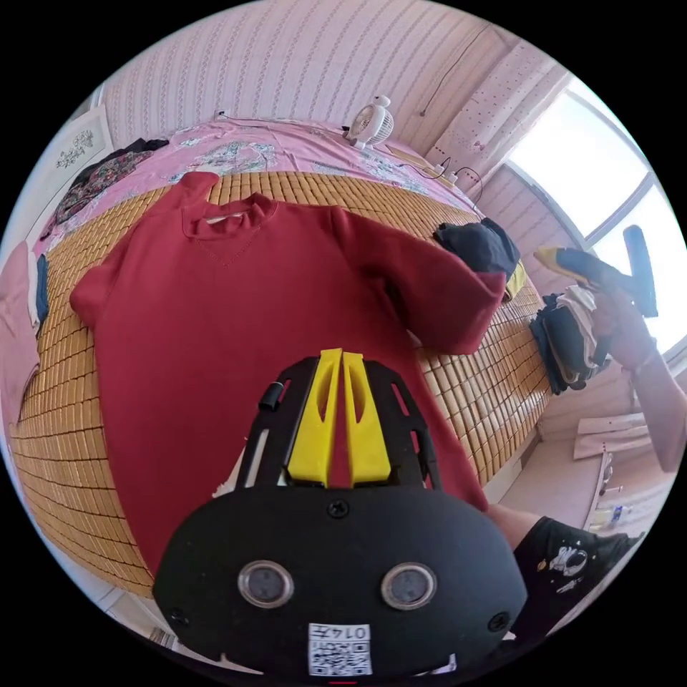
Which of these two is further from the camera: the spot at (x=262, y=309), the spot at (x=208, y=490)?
the spot at (x=262, y=309)
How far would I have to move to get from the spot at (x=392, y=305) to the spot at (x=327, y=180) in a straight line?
about 441 mm
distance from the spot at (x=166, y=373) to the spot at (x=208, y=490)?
about 142 mm
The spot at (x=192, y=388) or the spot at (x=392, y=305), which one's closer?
the spot at (x=192, y=388)
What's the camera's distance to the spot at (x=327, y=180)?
about 441 mm
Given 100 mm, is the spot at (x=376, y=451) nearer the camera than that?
yes
